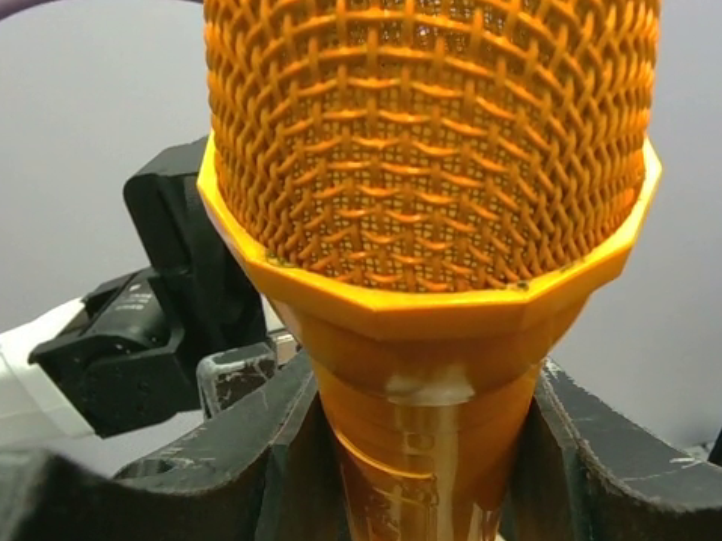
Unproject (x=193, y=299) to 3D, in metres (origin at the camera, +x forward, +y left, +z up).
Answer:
(0.306, 0.075, -0.013)

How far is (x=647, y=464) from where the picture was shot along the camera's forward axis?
0.07 m

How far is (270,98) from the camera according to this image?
0.06 metres

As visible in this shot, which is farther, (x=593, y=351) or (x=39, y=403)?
(x=593, y=351)

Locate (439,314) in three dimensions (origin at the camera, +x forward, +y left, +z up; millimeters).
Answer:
(66, -8, -4)

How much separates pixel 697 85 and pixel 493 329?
70.8 cm

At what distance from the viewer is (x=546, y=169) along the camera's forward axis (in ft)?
0.20

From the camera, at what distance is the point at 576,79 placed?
0.06 metres

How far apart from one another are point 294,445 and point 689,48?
27.36 inches

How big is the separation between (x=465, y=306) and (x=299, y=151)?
0.02m

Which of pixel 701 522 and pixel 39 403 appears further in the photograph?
pixel 39 403

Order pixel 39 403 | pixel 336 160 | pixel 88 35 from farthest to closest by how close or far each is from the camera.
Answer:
pixel 88 35, pixel 39 403, pixel 336 160

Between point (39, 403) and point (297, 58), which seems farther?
point (39, 403)

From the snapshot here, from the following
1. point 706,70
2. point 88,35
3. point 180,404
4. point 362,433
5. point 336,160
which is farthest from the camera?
point 706,70

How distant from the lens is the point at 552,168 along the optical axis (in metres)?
0.06

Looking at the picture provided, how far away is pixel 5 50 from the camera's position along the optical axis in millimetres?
596

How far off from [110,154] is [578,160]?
0.65 m

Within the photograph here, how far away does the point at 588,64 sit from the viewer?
0.192 feet

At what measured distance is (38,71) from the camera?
0.61 meters

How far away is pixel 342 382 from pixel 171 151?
0.24m

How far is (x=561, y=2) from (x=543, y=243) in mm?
23

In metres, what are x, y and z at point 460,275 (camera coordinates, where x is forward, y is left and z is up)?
(0.066, -0.010, 0.000)

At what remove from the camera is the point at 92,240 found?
68.5cm
